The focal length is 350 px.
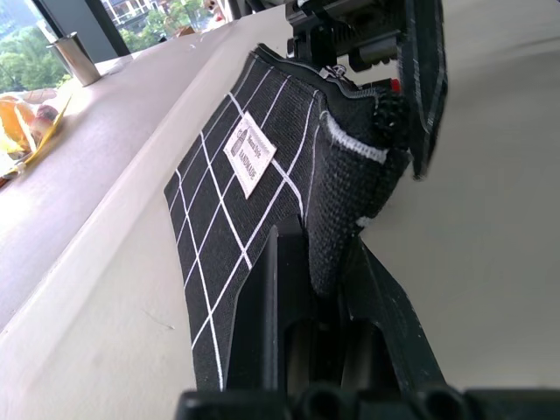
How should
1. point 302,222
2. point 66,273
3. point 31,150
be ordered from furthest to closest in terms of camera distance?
point 31,150 → point 66,273 → point 302,222

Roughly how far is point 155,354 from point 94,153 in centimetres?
29.6

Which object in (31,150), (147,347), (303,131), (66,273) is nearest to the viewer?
(303,131)

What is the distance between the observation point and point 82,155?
390 mm

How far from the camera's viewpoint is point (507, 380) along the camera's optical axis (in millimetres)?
110

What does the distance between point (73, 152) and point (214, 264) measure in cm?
34.4

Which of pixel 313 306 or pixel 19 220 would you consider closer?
pixel 313 306

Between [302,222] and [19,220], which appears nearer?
[302,222]

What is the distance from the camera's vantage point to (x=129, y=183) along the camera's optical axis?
0.982 ft

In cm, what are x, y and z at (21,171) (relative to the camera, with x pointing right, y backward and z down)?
(-31.5, -41.5, -4.5)

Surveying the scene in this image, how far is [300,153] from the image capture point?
12.0 centimetres

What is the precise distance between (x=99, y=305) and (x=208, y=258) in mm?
89

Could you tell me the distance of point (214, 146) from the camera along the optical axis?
0.208 metres

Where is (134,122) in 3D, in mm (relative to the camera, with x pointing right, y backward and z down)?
(-170, -403, -101)

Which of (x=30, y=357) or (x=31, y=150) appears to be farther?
(x=31, y=150)

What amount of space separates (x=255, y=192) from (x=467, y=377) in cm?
10.1

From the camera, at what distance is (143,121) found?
1.297ft

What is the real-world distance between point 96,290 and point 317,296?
0.633 feet

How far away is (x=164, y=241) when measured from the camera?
224 millimetres

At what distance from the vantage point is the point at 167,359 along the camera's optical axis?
15.9 cm

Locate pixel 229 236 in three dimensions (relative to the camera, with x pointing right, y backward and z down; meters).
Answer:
(-0.022, -0.151, 0.012)

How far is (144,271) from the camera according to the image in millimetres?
209
